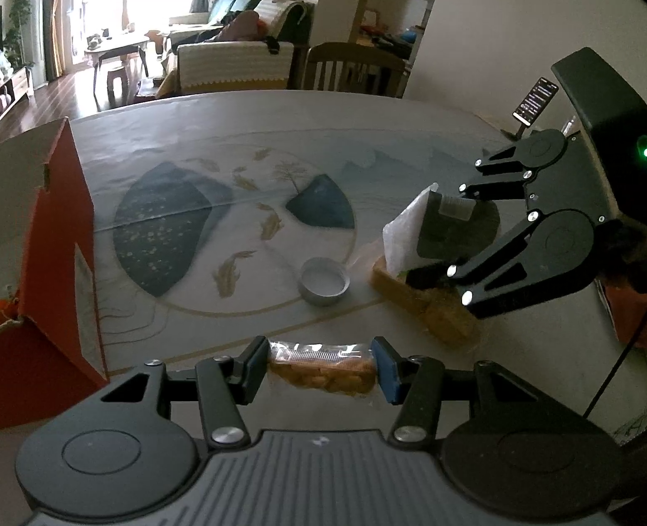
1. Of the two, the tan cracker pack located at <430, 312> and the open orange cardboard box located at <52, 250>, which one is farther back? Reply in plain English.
Of the tan cracker pack located at <430, 312> and the open orange cardboard box located at <52, 250>, the camera is farther from the tan cracker pack.
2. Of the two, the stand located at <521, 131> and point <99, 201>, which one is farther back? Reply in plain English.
Of the stand located at <521, 131> and point <99, 201>, the camera is farther from the stand located at <521, 131>.
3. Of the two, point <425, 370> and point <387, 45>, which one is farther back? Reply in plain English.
Of point <425, 370> and point <387, 45>, the camera is farther from point <387, 45>.
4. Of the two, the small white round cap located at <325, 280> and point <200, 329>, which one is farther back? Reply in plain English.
Of the small white round cap located at <325, 280> and point <200, 329>, the camera is farther from the small white round cap located at <325, 280>.
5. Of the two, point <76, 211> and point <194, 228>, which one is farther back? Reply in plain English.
Of point <76, 211> and point <194, 228>, the camera is farther from point <194, 228>.
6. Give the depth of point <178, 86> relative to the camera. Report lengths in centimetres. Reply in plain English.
In camera coordinates, point <178, 86> has a depth of 145.3 centimeters.
